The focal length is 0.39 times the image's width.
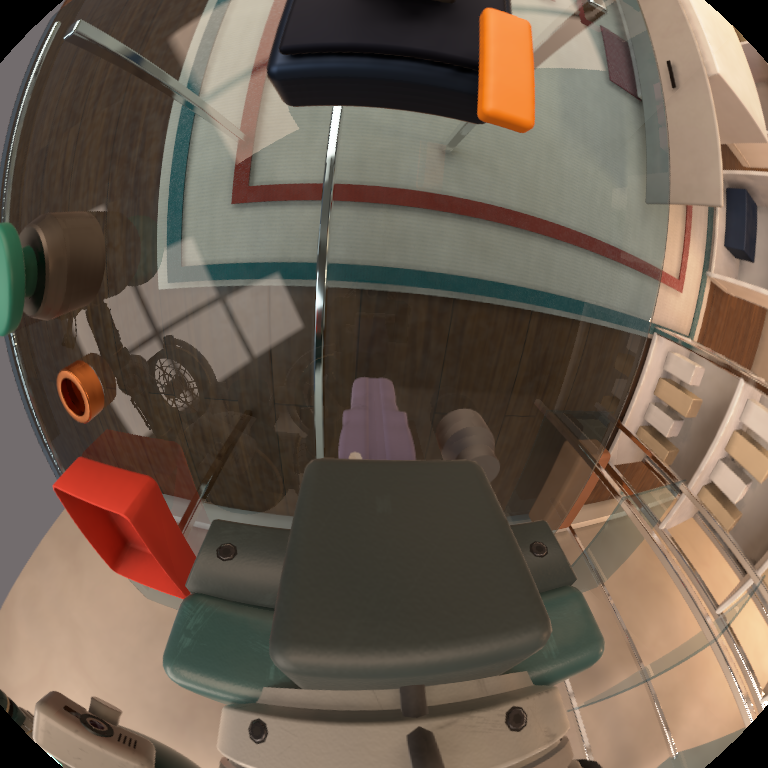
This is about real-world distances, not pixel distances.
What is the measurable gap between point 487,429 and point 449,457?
1.19 inches

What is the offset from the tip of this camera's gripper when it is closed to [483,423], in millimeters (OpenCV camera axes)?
(71, 22, 19)

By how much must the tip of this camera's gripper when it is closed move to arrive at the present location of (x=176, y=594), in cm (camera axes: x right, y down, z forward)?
(-23.8, 24.4, 6.5)

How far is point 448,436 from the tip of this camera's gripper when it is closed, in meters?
0.057

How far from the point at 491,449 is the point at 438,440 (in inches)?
1.54

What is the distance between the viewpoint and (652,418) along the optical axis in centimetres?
100.7

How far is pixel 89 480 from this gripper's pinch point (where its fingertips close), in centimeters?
29.4

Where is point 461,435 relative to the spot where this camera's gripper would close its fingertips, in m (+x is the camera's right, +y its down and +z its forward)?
(0.054, 0.027, 0.009)

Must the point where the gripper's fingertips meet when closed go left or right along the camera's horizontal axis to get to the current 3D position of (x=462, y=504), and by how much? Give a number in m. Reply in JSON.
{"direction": "right", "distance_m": 0.018}

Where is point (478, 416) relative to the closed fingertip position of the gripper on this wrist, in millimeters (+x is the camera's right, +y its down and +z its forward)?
(70, 18, 26)

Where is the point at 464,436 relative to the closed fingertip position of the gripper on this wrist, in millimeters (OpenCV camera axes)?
(55, 28, 8)

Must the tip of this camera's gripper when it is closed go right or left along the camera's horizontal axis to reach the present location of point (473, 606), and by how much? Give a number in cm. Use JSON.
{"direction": "right", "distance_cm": 1.6}

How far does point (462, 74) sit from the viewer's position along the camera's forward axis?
78mm

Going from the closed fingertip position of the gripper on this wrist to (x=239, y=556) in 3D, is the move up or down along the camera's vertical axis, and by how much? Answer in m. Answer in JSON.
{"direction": "down", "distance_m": 0.031}

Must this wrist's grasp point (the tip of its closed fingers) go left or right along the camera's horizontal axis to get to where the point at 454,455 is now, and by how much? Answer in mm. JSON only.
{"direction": "right", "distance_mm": 49}

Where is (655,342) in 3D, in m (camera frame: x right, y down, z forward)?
(1.156, -0.177, 0.907)

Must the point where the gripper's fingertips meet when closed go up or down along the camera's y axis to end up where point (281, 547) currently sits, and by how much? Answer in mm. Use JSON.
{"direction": "down", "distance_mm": 29}

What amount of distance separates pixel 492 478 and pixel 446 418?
51 mm

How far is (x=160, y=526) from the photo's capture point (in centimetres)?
21.2

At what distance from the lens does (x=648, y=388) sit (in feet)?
3.286
